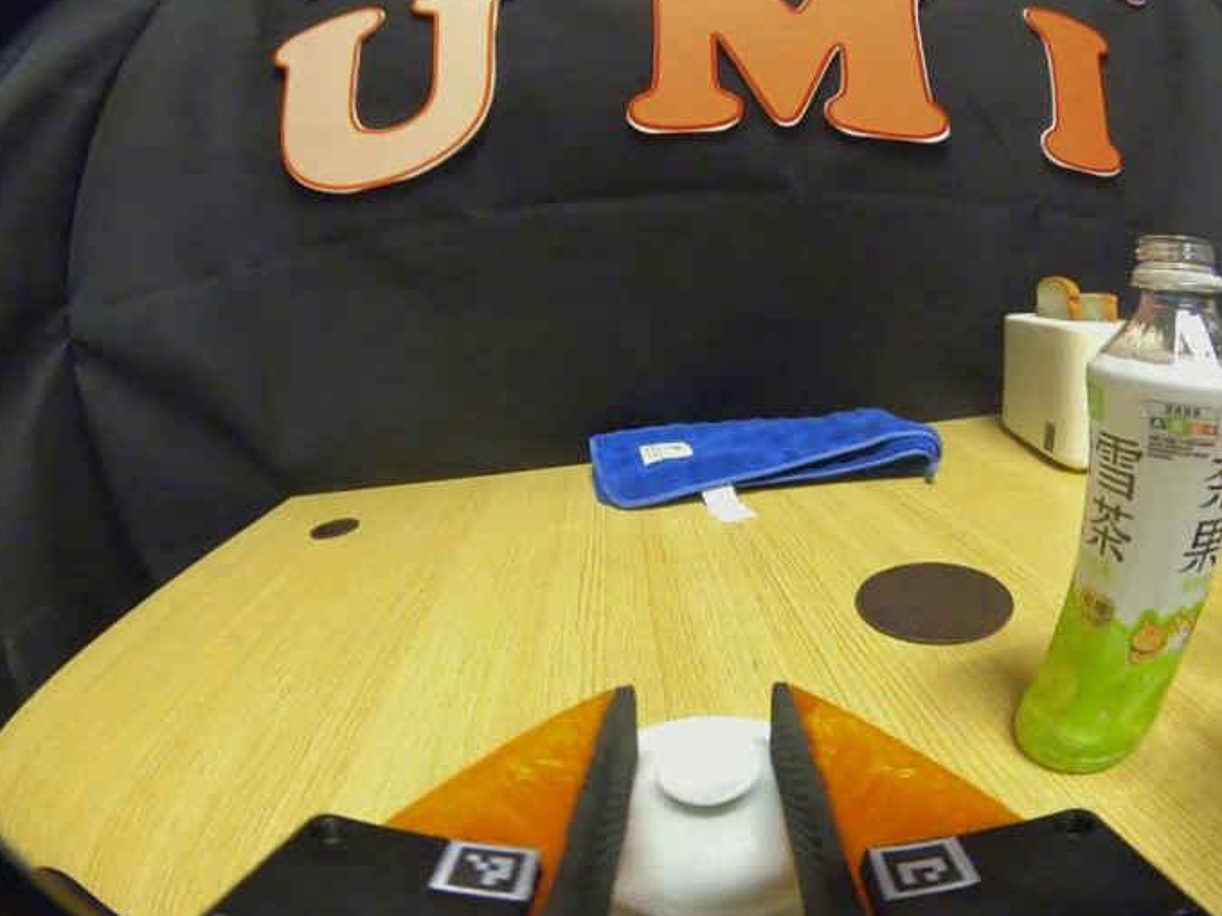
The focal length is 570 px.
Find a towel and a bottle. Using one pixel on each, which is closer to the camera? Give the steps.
Towel: at (765, 452), depth ≈ 58.5 cm
Bottle: at (1143, 520), depth ≈ 13.1 cm
Depths: 13.1 < 58.5
Answer: bottle
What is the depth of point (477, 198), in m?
0.53
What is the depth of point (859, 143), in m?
0.53
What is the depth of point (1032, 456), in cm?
53.7
